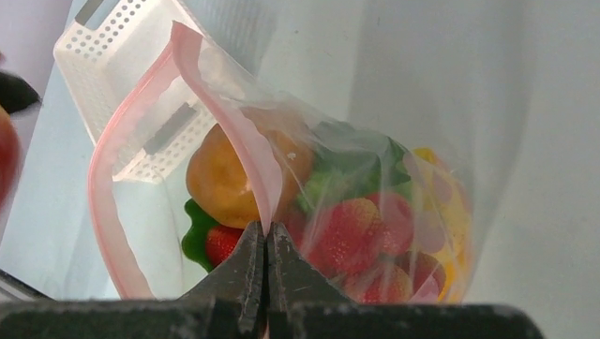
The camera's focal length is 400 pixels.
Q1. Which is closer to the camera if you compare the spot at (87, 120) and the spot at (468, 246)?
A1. the spot at (468, 246)

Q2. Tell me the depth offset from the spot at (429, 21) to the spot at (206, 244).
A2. -19.6 centimetres

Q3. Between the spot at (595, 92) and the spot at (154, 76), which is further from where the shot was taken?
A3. the spot at (595, 92)

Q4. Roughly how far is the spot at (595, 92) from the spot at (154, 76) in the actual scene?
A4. 37.6 centimetres

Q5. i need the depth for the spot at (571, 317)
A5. 34.4 centimetres

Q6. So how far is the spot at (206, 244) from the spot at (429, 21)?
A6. 35.0 centimetres

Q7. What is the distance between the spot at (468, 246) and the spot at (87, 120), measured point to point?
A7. 49.7 centimetres

